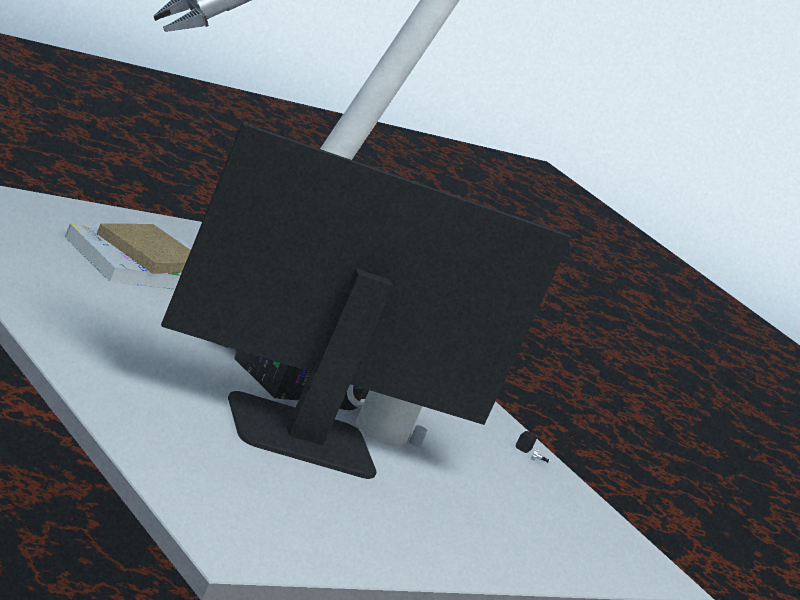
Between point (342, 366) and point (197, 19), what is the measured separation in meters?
0.84

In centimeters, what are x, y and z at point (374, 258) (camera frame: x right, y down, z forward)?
(-3.7, -6.0, 288.6)

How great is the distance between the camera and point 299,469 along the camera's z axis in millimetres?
2869

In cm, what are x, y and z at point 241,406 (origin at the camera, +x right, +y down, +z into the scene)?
(-23.6, 15.9, 297.0)

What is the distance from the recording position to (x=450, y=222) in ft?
9.47

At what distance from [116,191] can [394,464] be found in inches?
147.38

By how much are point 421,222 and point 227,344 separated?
33.2 centimetres

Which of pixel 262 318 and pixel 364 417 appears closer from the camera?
pixel 262 318

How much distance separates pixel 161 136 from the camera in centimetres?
742.1

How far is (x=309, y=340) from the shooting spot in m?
2.92

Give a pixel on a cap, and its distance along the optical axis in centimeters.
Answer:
(418,436), 312.9 centimeters

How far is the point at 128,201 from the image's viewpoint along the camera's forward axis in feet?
21.52

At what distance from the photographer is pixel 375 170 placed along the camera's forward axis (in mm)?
2834

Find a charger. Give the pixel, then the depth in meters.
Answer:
(526, 441), 3.299 meters

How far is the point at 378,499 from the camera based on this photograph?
2885 mm

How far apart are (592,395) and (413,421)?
3616mm

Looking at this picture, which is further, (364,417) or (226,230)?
(364,417)

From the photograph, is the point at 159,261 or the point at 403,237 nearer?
the point at 403,237

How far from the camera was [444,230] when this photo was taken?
2891mm
